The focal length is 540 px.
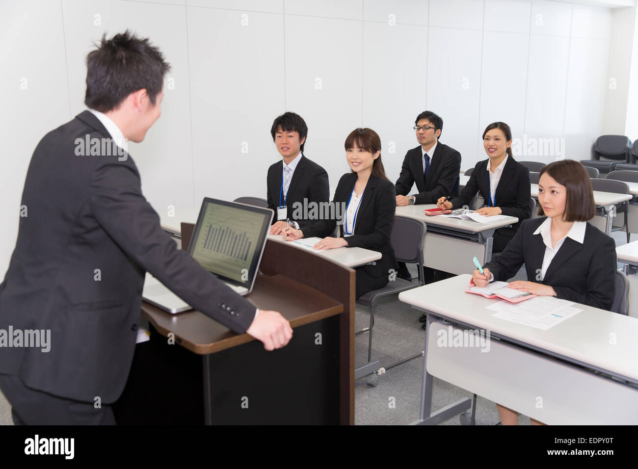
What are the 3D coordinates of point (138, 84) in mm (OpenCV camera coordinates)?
(-446, -369, 1332)

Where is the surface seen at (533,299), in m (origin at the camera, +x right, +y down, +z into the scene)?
(0.89, 0.27, 2.25)

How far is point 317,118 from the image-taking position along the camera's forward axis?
6.29 metres

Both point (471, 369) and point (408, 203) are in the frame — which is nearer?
point (471, 369)

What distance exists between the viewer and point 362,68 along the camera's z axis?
656cm

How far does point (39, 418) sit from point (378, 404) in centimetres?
188

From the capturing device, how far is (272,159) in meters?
6.02

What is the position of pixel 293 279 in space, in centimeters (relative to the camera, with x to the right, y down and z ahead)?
(-9, 16, 187)

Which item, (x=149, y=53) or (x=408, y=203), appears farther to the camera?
(x=408, y=203)

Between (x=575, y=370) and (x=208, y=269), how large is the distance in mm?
1318

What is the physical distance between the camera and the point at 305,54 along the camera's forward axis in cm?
606

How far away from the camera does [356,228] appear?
3396 millimetres

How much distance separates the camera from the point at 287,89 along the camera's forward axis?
599cm

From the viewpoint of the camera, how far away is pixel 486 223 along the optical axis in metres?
3.77

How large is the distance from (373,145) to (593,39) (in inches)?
320

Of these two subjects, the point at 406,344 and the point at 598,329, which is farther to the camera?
the point at 406,344

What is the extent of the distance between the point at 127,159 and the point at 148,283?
0.64 m

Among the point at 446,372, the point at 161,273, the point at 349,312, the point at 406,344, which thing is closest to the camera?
the point at 161,273

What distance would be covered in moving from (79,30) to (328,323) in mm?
4257

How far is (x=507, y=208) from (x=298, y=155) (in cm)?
166

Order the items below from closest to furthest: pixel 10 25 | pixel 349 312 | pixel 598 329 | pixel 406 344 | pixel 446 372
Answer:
pixel 349 312, pixel 598 329, pixel 446 372, pixel 406 344, pixel 10 25

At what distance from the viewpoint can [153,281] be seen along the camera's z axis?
186 centimetres

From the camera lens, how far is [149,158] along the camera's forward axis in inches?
205
